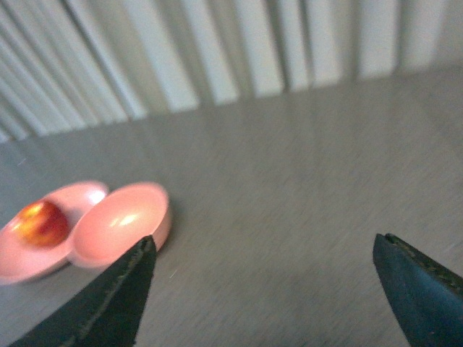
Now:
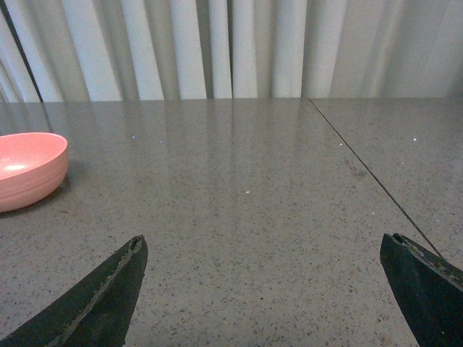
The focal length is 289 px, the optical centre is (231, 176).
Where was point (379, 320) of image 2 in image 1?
out of view
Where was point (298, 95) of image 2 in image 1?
[390, 72]
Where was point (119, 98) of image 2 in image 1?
[198, 105]
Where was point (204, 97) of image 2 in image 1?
[280, 92]
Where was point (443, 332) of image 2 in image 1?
on the gripper
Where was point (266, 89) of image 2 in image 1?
[350, 69]
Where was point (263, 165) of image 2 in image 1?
[356, 195]
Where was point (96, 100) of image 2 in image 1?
[177, 110]
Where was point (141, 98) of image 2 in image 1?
[218, 100]
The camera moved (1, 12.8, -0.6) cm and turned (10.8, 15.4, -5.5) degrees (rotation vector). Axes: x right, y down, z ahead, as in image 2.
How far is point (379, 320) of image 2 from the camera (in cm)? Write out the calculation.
In image 1: out of view, so can't triangulate
Depth: about 20.2 cm
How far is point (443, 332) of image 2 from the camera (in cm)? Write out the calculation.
In image 1: it moves with the camera, so can't triangulate
Depth: about 7.4 cm
